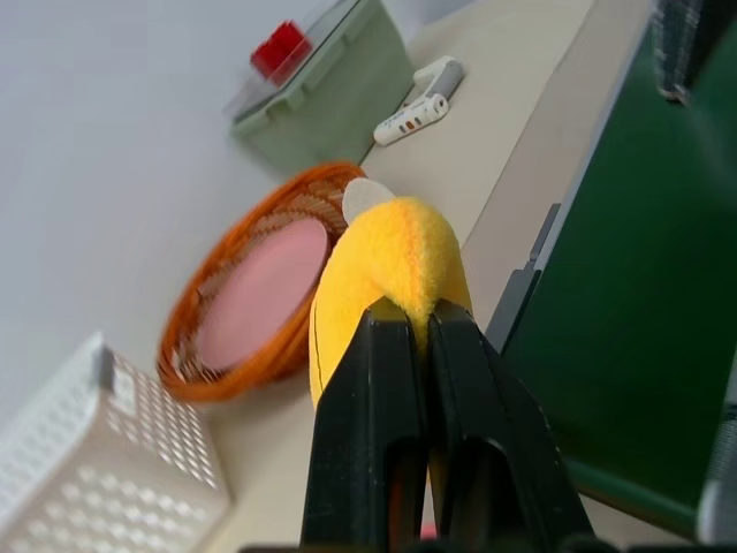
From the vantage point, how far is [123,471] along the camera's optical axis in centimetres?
28.7

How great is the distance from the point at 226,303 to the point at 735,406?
44.5 cm

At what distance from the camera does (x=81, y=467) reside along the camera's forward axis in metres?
0.271

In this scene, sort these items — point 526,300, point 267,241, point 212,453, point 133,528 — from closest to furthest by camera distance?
point 526,300
point 133,528
point 212,453
point 267,241

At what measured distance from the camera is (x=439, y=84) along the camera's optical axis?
20.83 inches

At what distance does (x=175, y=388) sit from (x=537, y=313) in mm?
319

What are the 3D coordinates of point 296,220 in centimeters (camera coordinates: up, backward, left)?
(6.2, -49.0, 7.8)

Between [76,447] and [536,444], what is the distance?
0.976 ft

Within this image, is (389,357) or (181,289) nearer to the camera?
(389,357)

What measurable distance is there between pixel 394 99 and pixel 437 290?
582 mm

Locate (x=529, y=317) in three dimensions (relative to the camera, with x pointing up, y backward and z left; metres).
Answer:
(-0.016, -0.183, -0.065)

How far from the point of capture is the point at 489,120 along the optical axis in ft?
1.448

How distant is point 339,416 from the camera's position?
0.210ft

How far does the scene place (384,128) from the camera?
0.545 m

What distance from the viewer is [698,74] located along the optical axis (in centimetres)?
9.1

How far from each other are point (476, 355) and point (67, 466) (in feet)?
0.966

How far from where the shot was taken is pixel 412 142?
52.1 centimetres

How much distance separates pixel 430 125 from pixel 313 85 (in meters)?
0.146

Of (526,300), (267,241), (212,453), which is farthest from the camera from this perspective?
(267,241)

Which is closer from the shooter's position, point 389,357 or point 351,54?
point 389,357

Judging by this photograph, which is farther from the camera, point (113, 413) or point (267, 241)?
point (267, 241)

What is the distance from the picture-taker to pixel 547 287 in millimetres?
187

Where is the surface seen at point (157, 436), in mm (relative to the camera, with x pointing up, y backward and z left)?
(-120, -341, 161)
